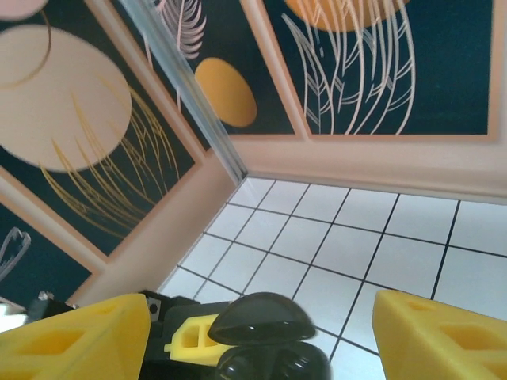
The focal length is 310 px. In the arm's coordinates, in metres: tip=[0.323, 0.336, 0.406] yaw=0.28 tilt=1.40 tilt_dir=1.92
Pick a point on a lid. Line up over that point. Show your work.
Lid: at (261, 318)
Spot straight below the gripper: (311, 373)
Offset right in the image ≈ -0.014 m
Offset up in the image ≈ 0.017 m
Image right, in the arm's axes = (cos(yaw), sin(yaw)) = (cos(0.28), sin(0.28)) = (0.961, 0.276)
Image up, in the arm's axes = (-sin(yaw), cos(yaw)) = (-0.276, 0.961)
Move = offset right × image right + offset up × image up = -0.014 × (0.961, 0.276) + 0.017 × (-0.276, 0.961) = (-0.018, 0.012) m
New position = tip + move = (0.323, 0.336) + (-0.018, 0.012) = (0.305, 0.348) m
Length of the move = √((-0.018)² + 0.012²) = 0.022 m
Already lined up (within 0.02 m)? 0.022 ≥ 0.02, so no
